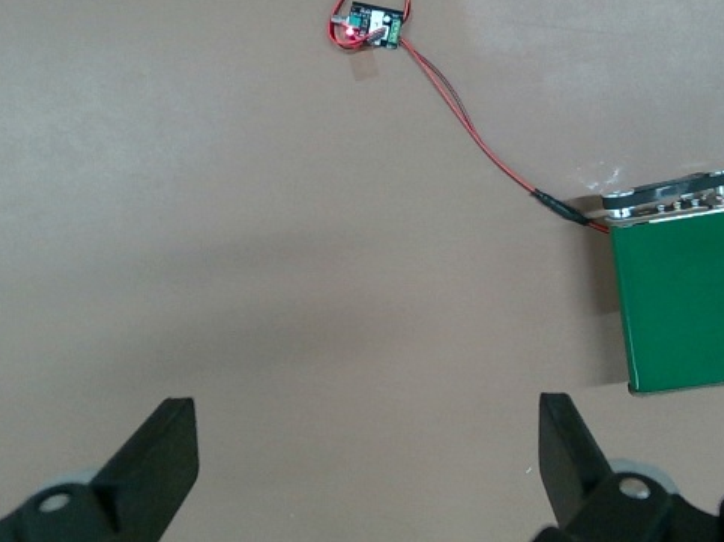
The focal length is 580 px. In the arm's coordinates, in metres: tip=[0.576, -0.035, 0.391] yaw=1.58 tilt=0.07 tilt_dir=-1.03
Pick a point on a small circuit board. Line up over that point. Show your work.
Small circuit board: at (373, 24)
Spot straight below the gripper: (421, 203)
Offset right in the image ≈ -0.040 m
Offset up in the image ≈ 0.167 m
Image right, in the arm's axes = (cos(yaw), sin(yaw)) = (cos(1.58), sin(1.58)) = (-0.009, 1.000)
Image up, in the arm's axes = (-sin(yaw), cos(yaw)) = (-1.000, -0.009)
Move = offset right × image right + offset up × image up = -0.040 × (-0.009, 1.000) + 0.167 × (-1.000, -0.009) = (-0.167, -0.042) m
New position = tip + move = (0.576, -0.035) + (-0.167, -0.042) = (0.409, -0.077) m
Distance to move = √((-0.167)² + (-0.042)²) = 0.172 m
Lined up to begin with (within 0.02 m)? 0.172 ≥ 0.02, so no
